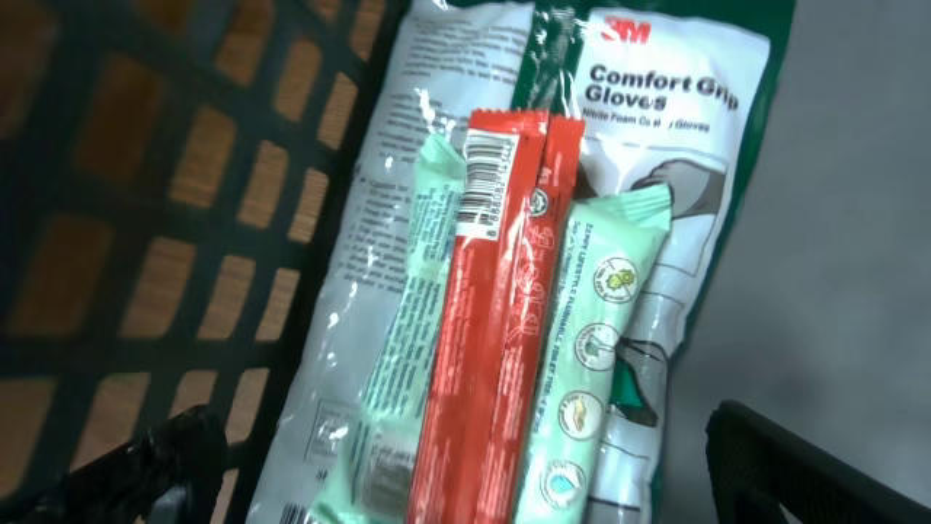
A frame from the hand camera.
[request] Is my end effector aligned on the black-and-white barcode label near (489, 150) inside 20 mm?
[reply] no
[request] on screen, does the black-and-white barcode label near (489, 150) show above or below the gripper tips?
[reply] above
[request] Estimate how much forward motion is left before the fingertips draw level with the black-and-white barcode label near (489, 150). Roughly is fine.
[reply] about 6 cm
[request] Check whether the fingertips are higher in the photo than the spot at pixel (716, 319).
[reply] no
